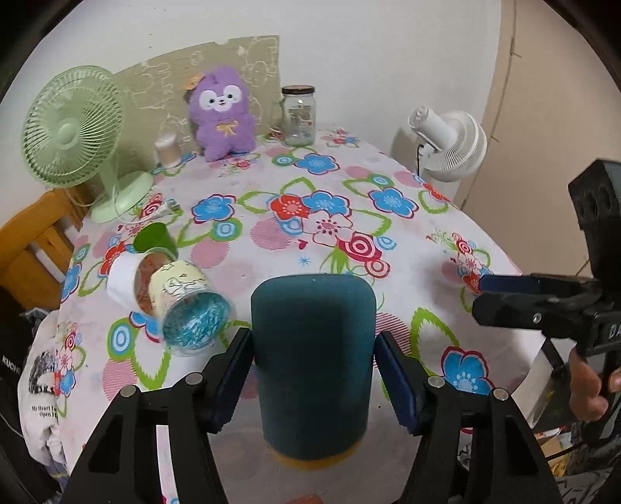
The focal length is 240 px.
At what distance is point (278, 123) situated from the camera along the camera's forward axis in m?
0.55

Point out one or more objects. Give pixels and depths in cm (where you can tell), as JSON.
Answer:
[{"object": "green fan", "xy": [74, 132]}, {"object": "dark teal cup", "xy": [313, 365], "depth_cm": 9.1}, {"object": "flowered tablecloth", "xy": [311, 217], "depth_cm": 33.1}, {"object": "white-labelled jar", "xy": [128, 279], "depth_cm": 18.1}, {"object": "green lid", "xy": [153, 239], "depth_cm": 25.0}]

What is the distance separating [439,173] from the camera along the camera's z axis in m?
0.68

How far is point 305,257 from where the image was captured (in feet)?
0.94

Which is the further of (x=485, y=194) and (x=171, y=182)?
(x=485, y=194)

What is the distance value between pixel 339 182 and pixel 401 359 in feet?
1.17

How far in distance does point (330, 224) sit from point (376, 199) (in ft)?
0.34

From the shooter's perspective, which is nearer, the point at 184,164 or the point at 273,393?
the point at 273,393

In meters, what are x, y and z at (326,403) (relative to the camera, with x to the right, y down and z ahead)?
(0.006, 0.059, 0.094)

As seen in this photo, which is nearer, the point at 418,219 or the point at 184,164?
the point at 418,219

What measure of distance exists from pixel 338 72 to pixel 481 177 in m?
0.98

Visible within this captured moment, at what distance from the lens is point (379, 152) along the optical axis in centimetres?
48.8

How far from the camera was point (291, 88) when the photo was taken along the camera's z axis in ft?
1.28

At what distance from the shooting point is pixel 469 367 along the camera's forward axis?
196 millimetres

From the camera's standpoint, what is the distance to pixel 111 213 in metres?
0.34

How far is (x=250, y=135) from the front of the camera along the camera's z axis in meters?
0.45

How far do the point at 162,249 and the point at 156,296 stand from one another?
0.06 metres

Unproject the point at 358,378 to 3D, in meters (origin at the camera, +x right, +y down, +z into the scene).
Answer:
(0.021, 0.048, 0.098)
